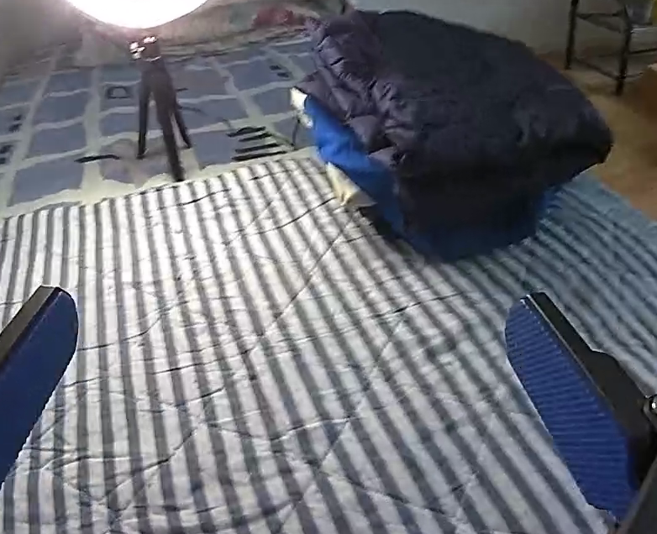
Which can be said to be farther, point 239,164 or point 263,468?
point 239,164

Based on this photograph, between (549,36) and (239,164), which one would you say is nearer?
(239,164)

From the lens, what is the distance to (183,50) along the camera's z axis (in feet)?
3.692

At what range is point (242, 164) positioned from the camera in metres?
0.719

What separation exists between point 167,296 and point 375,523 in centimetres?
29.8

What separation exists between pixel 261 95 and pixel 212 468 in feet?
2.384

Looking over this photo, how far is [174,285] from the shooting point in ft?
1.691

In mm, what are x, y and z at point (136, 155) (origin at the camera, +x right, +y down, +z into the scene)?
(-294, -164, 742)

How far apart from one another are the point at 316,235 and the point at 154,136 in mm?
380

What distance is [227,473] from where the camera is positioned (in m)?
0.357

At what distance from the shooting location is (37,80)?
102.2 centimetres

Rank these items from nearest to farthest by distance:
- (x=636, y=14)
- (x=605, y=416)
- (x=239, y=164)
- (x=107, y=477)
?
(x=605, y=416) → (x=107, y=477) → (x=239, y=164) → (x=636, y=14)

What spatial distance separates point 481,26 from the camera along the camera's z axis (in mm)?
1787

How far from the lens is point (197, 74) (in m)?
1.003

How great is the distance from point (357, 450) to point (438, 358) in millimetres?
112

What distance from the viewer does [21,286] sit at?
502mm

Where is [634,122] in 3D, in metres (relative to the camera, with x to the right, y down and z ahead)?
(1.046, -0.425, 1.479)

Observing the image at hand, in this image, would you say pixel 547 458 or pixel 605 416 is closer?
pixel 605 416

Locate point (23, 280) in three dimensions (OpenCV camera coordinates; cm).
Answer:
(-33.9, 3.0, 51.2)

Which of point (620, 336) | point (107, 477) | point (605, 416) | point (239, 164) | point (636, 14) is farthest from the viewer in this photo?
point (636, 14)

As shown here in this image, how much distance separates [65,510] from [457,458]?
0.287m

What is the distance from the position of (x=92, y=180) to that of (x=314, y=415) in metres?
0.496

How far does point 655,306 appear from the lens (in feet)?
1.497
